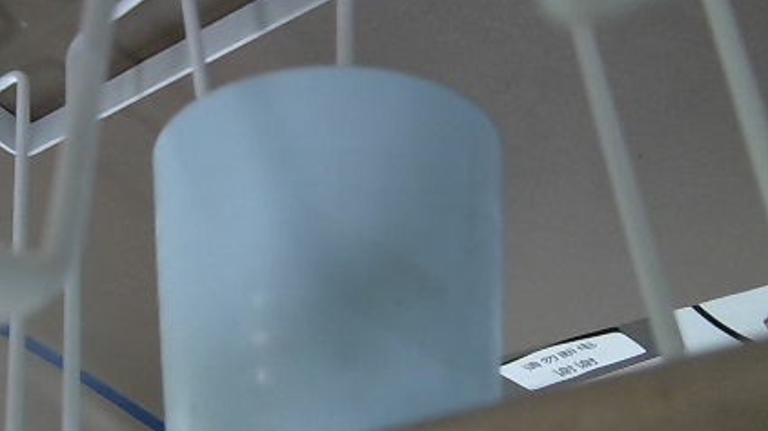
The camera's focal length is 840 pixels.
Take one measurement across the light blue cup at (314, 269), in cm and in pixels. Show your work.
Actual span ≈ 6.2 cm
Endpoints: (158, 276), (500, 261)
Apparent span = √((500 − 158)² + (276 − 261)²) = 342 px
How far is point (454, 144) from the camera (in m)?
0.143
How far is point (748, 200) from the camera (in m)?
0.332
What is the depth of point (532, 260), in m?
0.365
